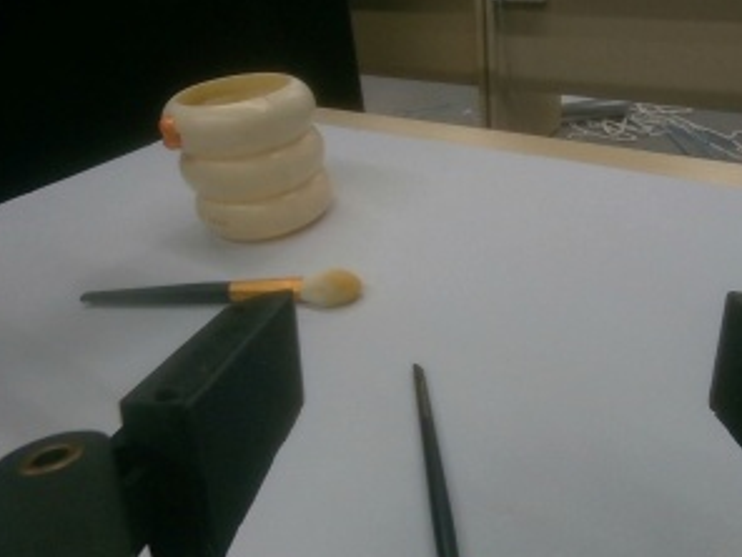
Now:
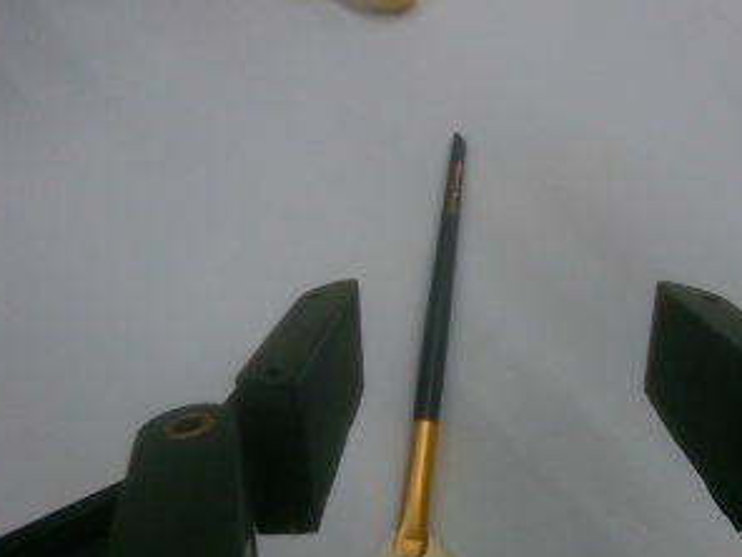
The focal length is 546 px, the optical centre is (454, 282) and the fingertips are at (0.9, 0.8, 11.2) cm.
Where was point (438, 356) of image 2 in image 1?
[445, 516]
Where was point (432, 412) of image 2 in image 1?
out of view
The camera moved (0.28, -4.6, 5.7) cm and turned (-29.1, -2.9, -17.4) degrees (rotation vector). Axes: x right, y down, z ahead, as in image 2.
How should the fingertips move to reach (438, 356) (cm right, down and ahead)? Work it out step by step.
Same point in image 1: (445, 516)
Lens distortion: small
Corrected for the turn = (445, 516) rotated by (29.1, 2.9, 17.4) degrees = (449, 221)
Disparity in y = 221 - 356 = -135 px
Pixels from centre = 221 - 282 = -61 px
Depth = (focal length × move down - pixels from centre × move ahead) / disparity = (546 × (-4.6) - (-61) × 5.7) / (-135) = (-2511.6 - (-347.7)) / (-135) = -2163.9 / (-135) = 16.0 cm
Right of the camera = (x - centre x) × depth / focal length = (438 - 454) × 16.0 / 546 = -0.5 cm
Down from the camera = (y - centre y) × depth / focal length = (356 - 282) × 16.0 / 546 = 2.2 cm
From the fingertips = (right, down, depth) - fingertips = (-0.5, 2.2, 16.0) - (0.9, 0.8, 11.2) = (-1.4, 1.4, 4.8) cm
Between the fingers? no
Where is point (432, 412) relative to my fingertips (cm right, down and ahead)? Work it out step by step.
Same point in image 1: out of view, so can't triangulate
Depth by eye ≈ 15.5 cm
Right of the camera = (x - centre x) × depth / focal length = (432 - 454) × 15.5 / 546 = -0.6 cm
Down from the camera = (y - centre y) × depth / focal length = (412 - 282) × 15.5 / 546 = 3.7 cm
From the fingertips = (right, down, depth) - fingertips = (-0.6, 3.7, 15.5) - (0.9, 0.8, 11.2) = (-1.5, 2.9, 4.3) cm
Between the fingers? no
